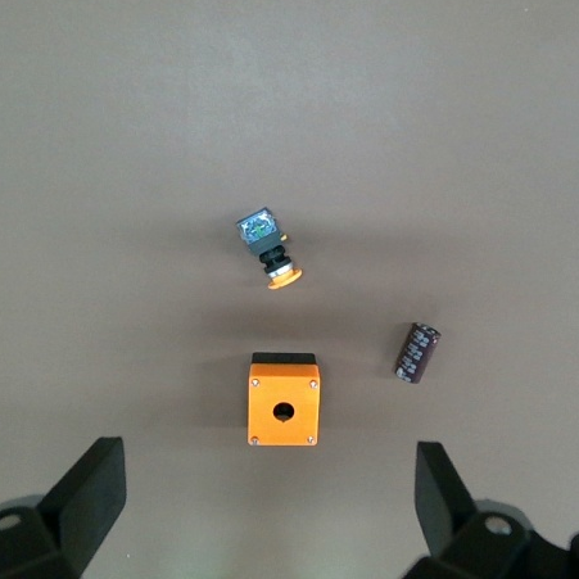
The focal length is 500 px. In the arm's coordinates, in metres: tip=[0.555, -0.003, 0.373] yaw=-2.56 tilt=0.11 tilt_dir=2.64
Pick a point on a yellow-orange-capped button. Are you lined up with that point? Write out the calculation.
Yellow-orange-capped button: pixel (267, 249)
Spot straight below the gripper: (275, 260)
Gap right in the picture ≈ -0.007 m
Gap up in the picture ≈ 0.011 m
Picture right, in the arm's axes = (cos(yaw), sin(yaw)) = (cos(-2.56), sin(-2.56)) = (-0.836, -0.549)
Picture up, in the arm's axes = (-sin(yaw), cos(yaw)) = (0.549, -0.836)
Move = gap right · picture right + gap up · picture up = -0.007 · (-0.836, -0.549) + 0.011 · (0.549, -0.836) = (0.012, -0.005) m
New position = tip + move = (0.555, -0.003) + (0.012, -0.005) = (0.567, -0.008) m
Distance to move = √(0.012² + (-0.005)²) = 0.013 m
Lined up (within 0.02 m)? 0.013 < 0.02, so yes
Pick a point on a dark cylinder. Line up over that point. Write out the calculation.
Dark cylinder: pixel (416, 351)
Spot straight below the gripper: (275, 260)
Gap right in the picture ≈ 0.150 m
Gap up in the picture ≈ -0.105 m
Picture right, in the arm's axes = (cos(yaw), sin(yaw)) = (cos(-2.56), sin(-2.56)) = (-0.836, -0.549)
Picture up, in the arm's axes = (-sin(yaw), cos(yaw)) = (0.549, -0.836)
Move = gap right · picture right + gap up · picture up = 0.150 · (-0.836, -0.549) + (-0.105) · (0.549, -0.836) = (-0.183, 0.005) m
New position = tip + move = (0.555, -0.003) + (-0.183, 0.005) = (0.372, 0.002) m
Distance to move = √((-0.183)² + 0.005²) = 0.183 m
Lined up before moving (within 0.02 m)? 0.183 ≥ 0.02, so no
